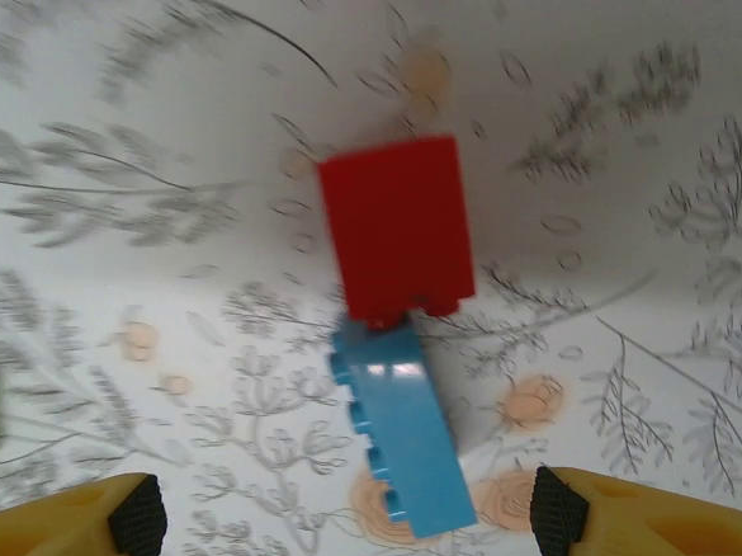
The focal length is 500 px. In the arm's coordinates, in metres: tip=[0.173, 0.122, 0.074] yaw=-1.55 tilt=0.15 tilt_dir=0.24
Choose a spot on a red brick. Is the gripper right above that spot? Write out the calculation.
Red brick: at (396, 225)
Where the gripper would land: (349, 401)
Error right in the image ≈ 0.011 m
Error up in the image ≈ 0.046 m
Image right, in the arm's axes = (cos(yaw), sin(yaw)) = (cos(-1.55), sin(-1.55)) = (0.021, -1.000)
Image up, in the arm's axes = (-sin(yaw), cos(yaw)) = (1.000, 0.021)
Move = error right × image right + error up × image up = 0.011 × (0.021, -1.000) + 0.046 × (1.000, 0.021) = (0.046, -0.010) m
Goal = tip + move = (0.173, 0.122) + (0.046, -0.010) = (0.219, 0.112) m
Distance to move = √(0.046² + (-0.010)²) = 0.047 m
Lined up (within 0.02 m)? 0.047 ≥ 0.02, so no
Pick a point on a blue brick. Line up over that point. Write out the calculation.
Blue brick: at (403, 438)
Where the gripper would land: (349, 401)
Error right in the image ≈ 0.014 m
Error up in the image ≈ -0.011 m
Image right, in the arm's axes = (cos(yaw), sin(yaw)) = (cos(-1.55), sin(-1.55)) = (0.021, -1.000)
Image up, in the arm's axes = (-sin(yaw), cos(yaw)) = (1.000, 0.021)
Move = error right × image right + error up × image up = 0.014 × (0.021, -1.000) + (-0.011) × (1.000, 0.021) = (-0.011, -0.014) m
Goal = tip + move = (0.173, 0.122) + (-0.011, -0.014) = (0.162, 0.108) m
Distance to move = √((-0.011)² + (-0.014)²) = 0.018 m
Lined up before moving (within 0.02 m)? 0.018 < 0.02, so yes
